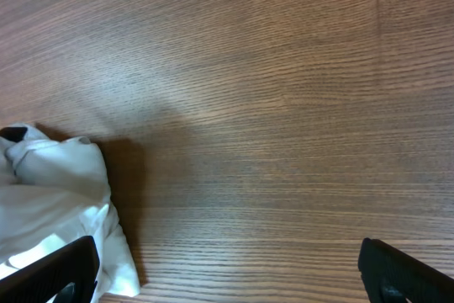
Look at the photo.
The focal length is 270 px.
forward distance from the gripper tips along the tool axis to the white cloth at (x=39, y=204) = 0.115 meters
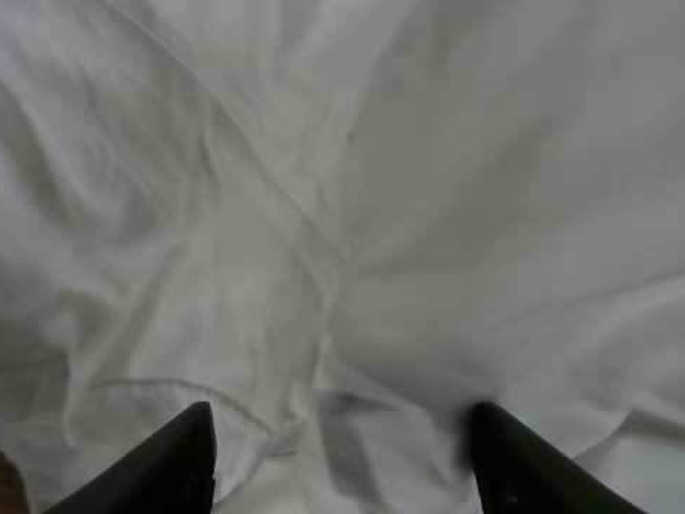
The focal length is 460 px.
forward distance from the gripper tips along the tool axis to the white fabric at (x=340, y=216) = 0.072 meters
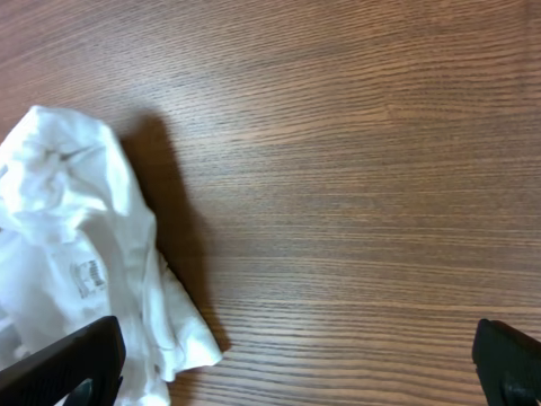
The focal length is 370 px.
forward distance from the gripper tips along the tool axis to the white cloth at (x=58, y=264) = 0.146 meters
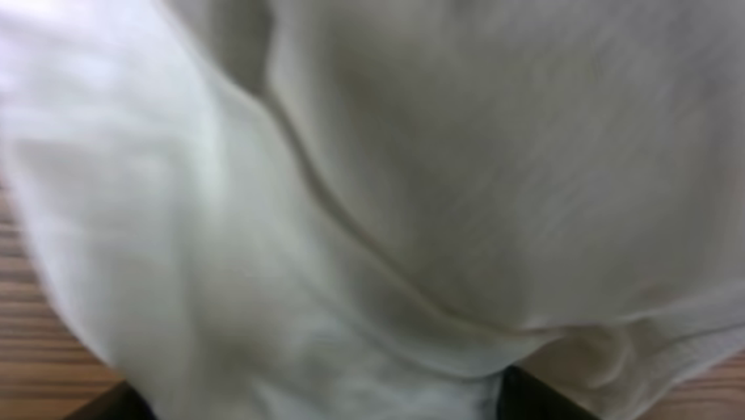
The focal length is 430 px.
forward distance from the gripper tips along the tool axis to the white cloth at (x=366, y=201) = 0.031 meters
